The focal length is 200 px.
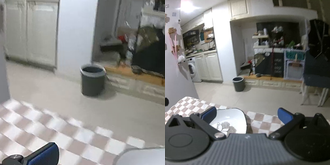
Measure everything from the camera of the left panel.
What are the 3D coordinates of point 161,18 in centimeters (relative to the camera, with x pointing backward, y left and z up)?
(-163.0, -68.6, 59.2)

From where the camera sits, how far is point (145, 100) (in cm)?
190.3

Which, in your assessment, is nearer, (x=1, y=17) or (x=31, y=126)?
(x=31, y=126)

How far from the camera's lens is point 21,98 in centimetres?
187.3

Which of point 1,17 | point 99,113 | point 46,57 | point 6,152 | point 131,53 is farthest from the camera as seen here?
point 46,57

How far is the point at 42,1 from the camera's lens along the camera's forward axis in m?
2.00

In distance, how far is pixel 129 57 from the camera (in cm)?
197.3

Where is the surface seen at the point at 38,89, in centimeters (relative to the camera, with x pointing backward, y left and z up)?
(-201.9, 45.5, -6.7)

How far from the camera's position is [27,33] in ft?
7.36

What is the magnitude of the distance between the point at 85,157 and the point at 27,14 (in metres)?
2.08

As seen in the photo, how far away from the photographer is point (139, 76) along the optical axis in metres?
1.87

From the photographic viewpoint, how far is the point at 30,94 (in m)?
1.94

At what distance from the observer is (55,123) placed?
0.48 metres

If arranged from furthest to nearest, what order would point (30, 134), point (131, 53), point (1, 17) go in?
point (131, 53) > point (1, 17) > point (30, 134)

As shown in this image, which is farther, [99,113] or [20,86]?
[20,86]

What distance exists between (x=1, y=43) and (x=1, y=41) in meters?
0.01

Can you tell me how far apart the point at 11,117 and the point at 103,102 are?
4.695 feet

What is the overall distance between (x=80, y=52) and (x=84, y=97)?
0.47 metres

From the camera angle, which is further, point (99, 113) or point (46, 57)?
point (46, 57)

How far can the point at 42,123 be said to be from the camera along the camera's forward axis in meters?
0.48

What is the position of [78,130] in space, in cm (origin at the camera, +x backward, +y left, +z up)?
(-46.7, 1.2, -11.3)

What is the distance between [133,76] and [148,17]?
587mm

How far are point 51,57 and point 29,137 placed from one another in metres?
1.86
